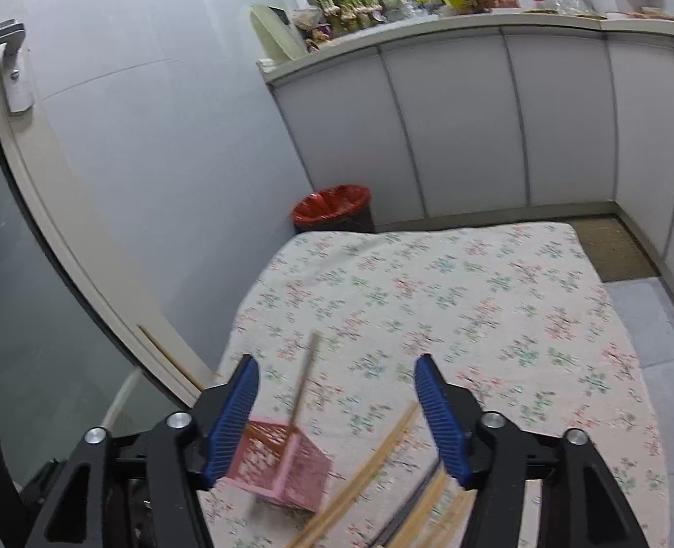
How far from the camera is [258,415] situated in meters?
0.38

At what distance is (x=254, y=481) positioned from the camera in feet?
0.87

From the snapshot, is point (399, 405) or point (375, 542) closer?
point (375, 542)

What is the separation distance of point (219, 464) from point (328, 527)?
10.59 inches

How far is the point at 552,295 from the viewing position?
0.36 meters

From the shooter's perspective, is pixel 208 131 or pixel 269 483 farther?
pixel 208 131

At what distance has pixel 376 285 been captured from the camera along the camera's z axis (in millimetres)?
517

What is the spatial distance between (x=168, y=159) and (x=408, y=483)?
70.2 cm

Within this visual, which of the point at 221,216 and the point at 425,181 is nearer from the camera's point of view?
the point at 221,216

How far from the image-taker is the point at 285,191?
978 millimetres

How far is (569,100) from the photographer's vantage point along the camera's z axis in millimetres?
652

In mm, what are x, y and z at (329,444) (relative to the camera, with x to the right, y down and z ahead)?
(-9, 201, 322)

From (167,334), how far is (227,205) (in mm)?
421

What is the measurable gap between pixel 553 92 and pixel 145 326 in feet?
3.93

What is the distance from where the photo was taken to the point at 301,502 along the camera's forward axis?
0.23 metres

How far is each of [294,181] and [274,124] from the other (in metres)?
0.22

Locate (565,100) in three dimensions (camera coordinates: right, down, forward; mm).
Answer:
(737, -571, 659)

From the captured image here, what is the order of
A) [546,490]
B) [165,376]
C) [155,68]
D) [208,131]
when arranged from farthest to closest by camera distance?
[208,131]
[155,68]
[165,376]
[546,490]

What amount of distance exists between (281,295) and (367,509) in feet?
1.30

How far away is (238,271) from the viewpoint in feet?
2.44

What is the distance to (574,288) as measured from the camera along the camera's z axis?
353 millimetres

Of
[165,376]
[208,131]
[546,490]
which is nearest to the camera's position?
[546,490]

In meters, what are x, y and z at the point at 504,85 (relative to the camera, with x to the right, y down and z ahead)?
(0.520, -0.595, 0.713)
